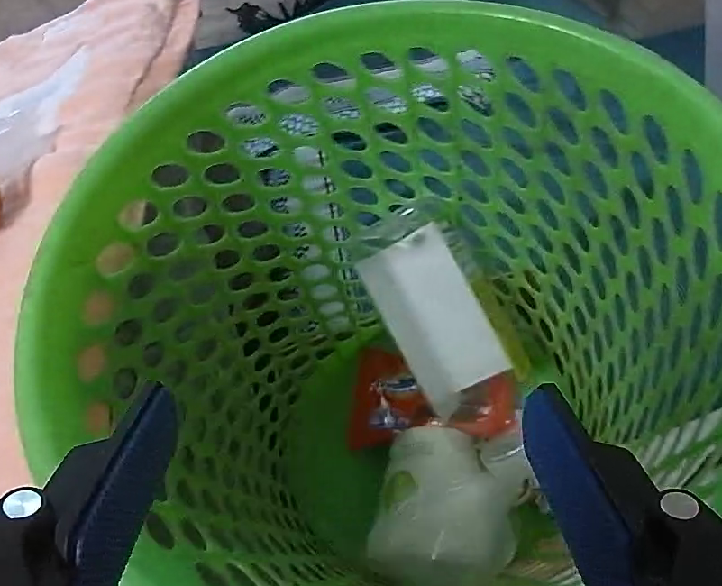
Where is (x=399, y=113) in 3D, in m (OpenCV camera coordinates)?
(0.020, -0.091, 0.271)

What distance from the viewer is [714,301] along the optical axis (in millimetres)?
182

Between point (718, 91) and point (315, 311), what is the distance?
438 mm

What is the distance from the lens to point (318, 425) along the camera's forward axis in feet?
1.201

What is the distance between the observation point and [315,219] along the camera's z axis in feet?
1.006

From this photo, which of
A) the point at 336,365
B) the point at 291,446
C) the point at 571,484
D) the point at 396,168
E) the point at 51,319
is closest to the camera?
the point at 571,484

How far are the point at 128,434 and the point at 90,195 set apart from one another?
135 millimetres

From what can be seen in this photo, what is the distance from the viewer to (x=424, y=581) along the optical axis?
26.8 cm

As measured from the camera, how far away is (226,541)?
7.22 inches

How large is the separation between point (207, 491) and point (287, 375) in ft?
0.466

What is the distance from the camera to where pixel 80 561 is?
0.067 metres

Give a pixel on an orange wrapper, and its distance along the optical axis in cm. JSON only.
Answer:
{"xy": [379, 406], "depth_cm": 37.2}

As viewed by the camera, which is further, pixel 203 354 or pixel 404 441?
pixel 404 441

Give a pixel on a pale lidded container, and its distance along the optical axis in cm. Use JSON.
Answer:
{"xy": [441, 510], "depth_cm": 28.8}

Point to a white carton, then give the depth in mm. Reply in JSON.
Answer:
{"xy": [436, 314], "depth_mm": 302}

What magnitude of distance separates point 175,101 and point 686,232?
22.4 cm

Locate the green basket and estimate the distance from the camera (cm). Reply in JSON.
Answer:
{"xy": [707, 170], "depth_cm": 17.8}

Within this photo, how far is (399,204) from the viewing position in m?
0.319

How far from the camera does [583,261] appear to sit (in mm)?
284

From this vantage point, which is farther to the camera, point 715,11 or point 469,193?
point 715,11

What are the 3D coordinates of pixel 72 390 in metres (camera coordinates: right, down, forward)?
(-0.093, 0.033, 0.162)
